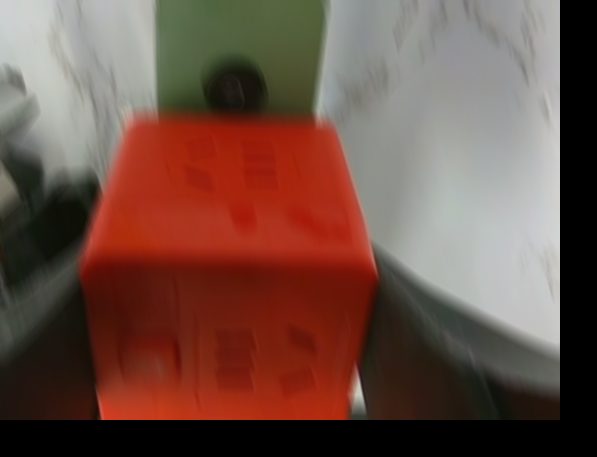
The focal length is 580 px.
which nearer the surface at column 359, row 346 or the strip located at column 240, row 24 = surface at column 359, row 346
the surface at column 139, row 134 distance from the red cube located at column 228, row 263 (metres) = 0.052
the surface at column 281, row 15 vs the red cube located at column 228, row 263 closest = red cube located at column 228, row 263
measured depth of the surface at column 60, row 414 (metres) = 0.103
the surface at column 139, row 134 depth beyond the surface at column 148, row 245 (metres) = 0.033
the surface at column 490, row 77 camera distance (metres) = 0.237
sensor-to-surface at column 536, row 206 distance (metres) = 0.246
